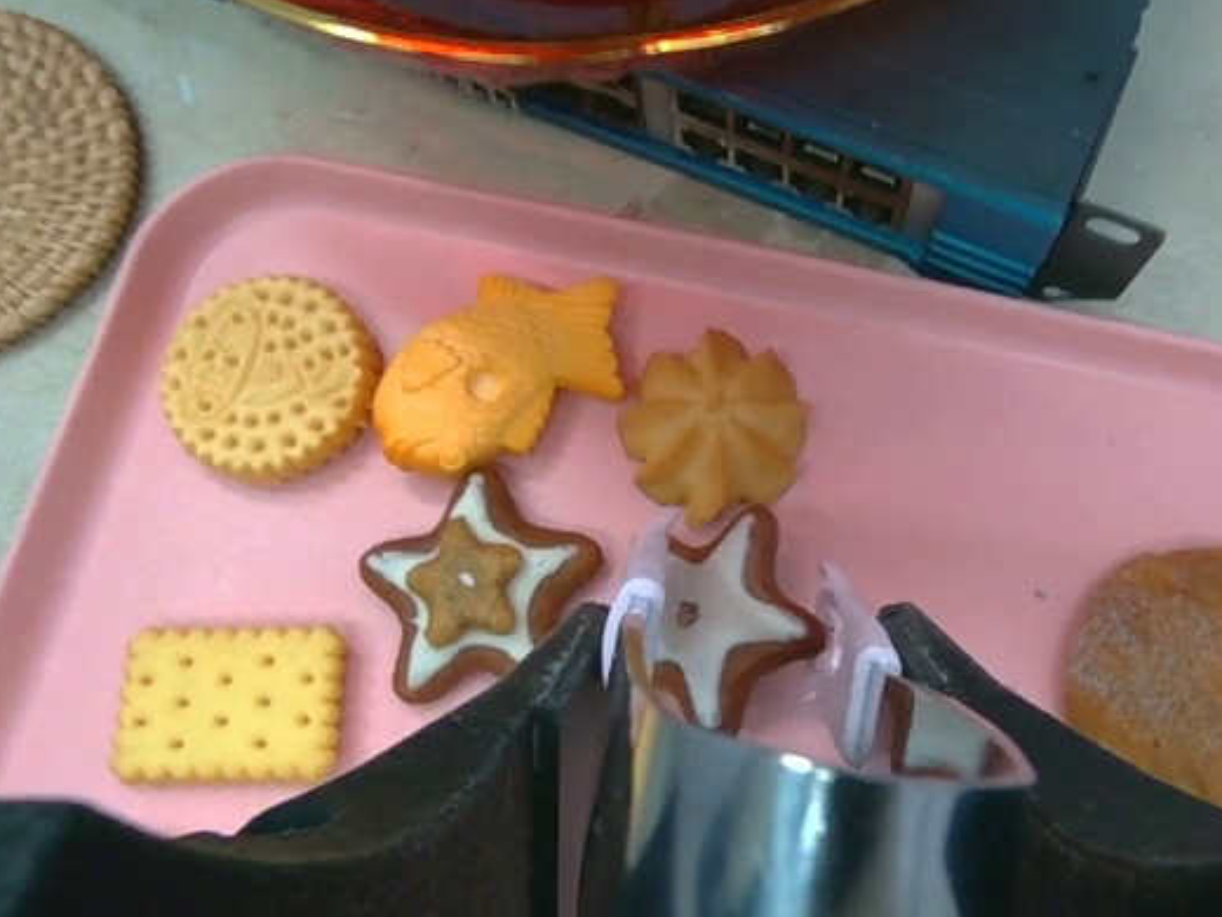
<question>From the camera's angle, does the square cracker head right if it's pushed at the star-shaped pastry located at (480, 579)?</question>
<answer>yes</answer>
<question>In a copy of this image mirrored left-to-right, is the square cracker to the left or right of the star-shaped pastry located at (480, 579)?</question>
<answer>right</answer>
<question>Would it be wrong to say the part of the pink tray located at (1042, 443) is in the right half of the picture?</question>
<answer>no</answer>
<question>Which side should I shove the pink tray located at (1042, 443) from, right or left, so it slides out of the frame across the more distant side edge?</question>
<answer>right</answer>
